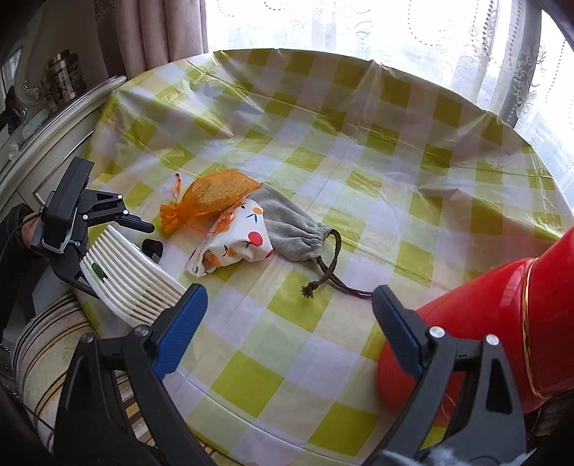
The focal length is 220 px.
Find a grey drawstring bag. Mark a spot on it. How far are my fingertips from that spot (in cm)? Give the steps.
Where the fingertips would meet: at (292, 283), depth ≈ 12.9 cm
Grey drawstring bag: at (296, 235), depth ≈ 26.0 cm
Ahead = object depth − fingertip depth = 26.0 − 12.9 = 13.1 cm
Right of the fingertips ≈ 0.6 cm
Down from the fingertips ≈ -2.2 cm
Straight-line distance = √(ahead² + right² + down²) = √(13.1² + 0.6² + (-2.2)²) = 13.3 cm
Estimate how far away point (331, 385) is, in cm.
17.3
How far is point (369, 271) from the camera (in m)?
0.25
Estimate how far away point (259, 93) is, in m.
0.44
